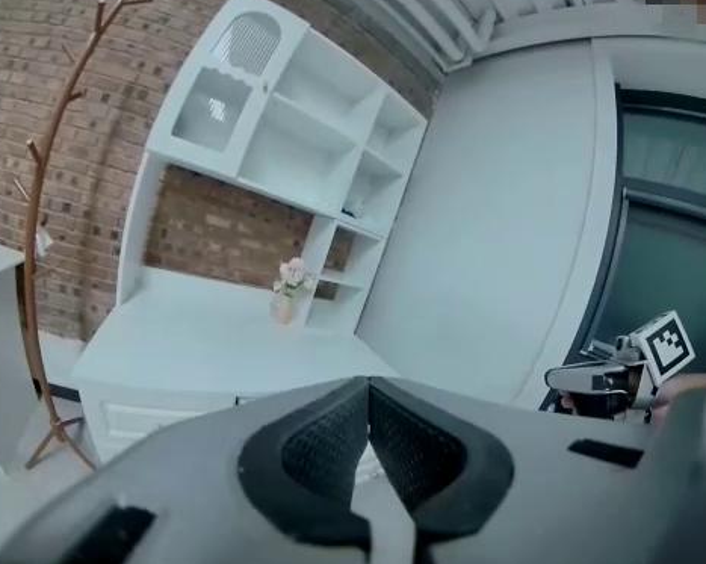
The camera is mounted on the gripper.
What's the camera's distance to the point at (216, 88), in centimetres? Approx. 50.8 centimetres.
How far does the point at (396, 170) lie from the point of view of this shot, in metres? Approx. 0.962 metres.
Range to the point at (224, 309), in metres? Approx. 0.918 metres.
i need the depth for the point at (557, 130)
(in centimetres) Approx. 70.8 centimetres.
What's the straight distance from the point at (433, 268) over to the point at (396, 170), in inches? Approx. 21.8 inches.
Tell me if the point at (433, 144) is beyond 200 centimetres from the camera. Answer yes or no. No.
